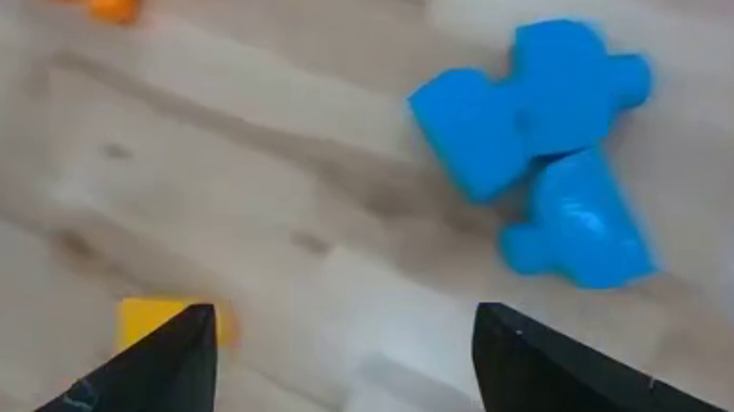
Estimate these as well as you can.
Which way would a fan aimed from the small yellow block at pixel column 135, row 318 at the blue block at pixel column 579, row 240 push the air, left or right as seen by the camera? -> right
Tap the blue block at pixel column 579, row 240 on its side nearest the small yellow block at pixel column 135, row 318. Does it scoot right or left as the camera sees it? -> right
